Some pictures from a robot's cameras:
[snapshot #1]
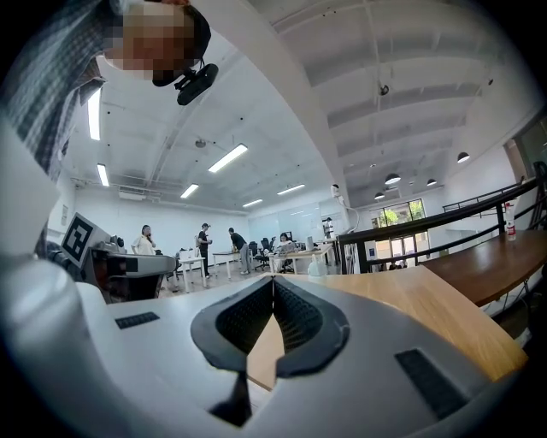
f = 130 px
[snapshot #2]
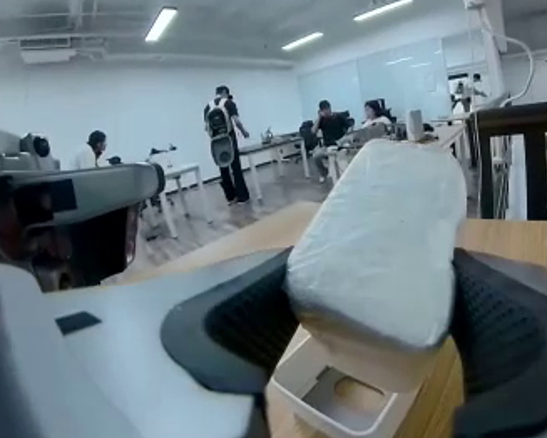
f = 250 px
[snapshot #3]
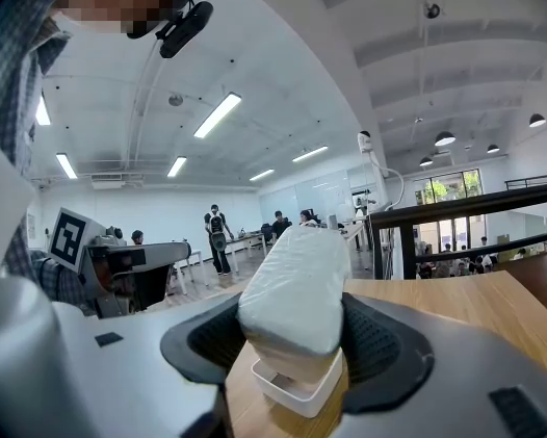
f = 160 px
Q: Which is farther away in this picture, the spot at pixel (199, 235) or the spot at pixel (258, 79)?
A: the spot at pixel (199, 235)
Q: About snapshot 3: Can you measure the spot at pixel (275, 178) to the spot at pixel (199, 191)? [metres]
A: 3.04 meters
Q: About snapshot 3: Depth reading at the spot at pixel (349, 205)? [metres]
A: 4.77 meters
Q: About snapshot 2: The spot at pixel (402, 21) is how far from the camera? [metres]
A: 3.60 meters
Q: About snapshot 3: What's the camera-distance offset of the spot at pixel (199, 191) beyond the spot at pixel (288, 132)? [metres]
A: 1.36 meters
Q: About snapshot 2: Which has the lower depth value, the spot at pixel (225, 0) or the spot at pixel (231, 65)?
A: the spot at pixel (225, 0)
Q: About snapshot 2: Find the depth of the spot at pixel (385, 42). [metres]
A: 4.03 meters
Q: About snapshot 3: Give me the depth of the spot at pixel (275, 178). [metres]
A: 6.19 meters
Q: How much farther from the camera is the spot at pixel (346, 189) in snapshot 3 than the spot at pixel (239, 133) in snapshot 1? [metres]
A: 1.96 meters
